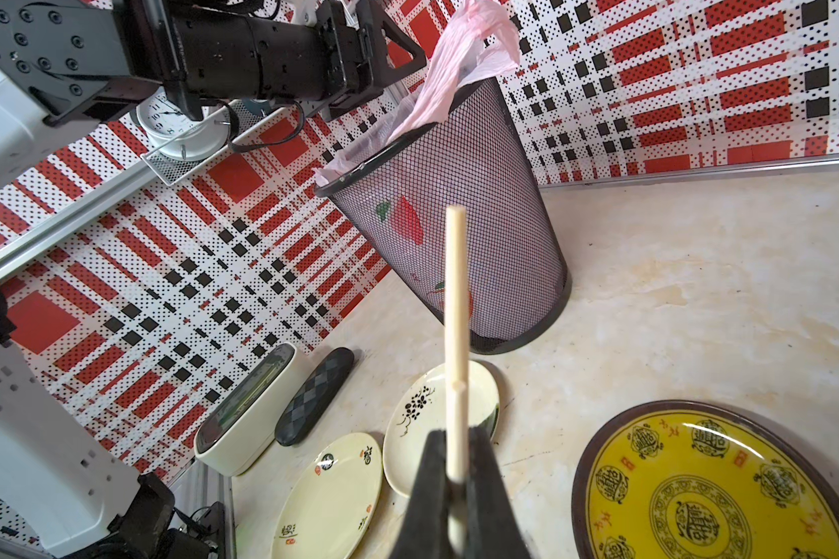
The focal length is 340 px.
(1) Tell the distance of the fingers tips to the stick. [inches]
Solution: 2.5
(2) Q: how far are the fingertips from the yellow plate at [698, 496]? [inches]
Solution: 9.3
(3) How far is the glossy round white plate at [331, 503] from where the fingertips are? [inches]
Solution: 15.6
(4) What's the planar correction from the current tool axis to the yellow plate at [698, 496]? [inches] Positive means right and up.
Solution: 6.6, -5.9
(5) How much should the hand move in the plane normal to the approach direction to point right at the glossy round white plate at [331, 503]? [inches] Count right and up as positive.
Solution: -5.8, -12.7
